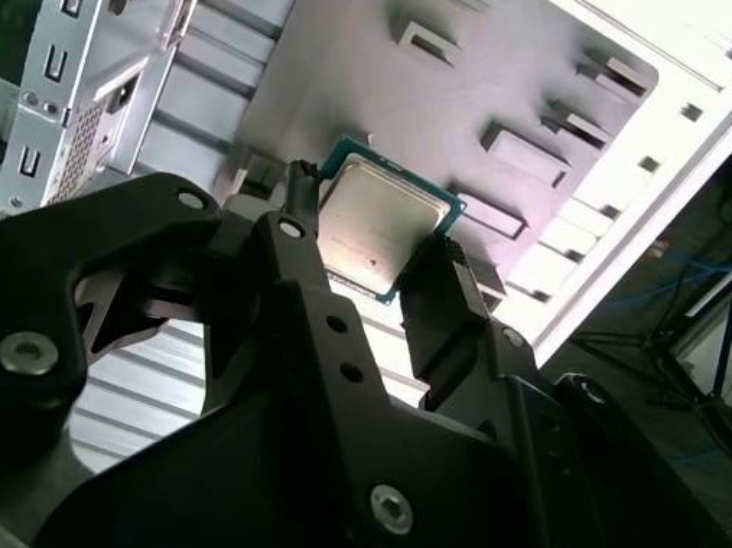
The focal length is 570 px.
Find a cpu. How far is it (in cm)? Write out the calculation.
Pixel: (380, 227)
Opposite edges: (341, 279), (404, 168)
Size in the image = √((404 − 341)² + (279 − 168)²) = 128 px
Actual size ≈ 3.4 cm
Distance from the camera = focal length × actual size ÷ size in the image = 570 × 3.4 ÷ 128 = 15.1 cm
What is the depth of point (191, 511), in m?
0.061
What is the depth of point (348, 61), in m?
0.343
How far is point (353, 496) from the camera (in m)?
0.062
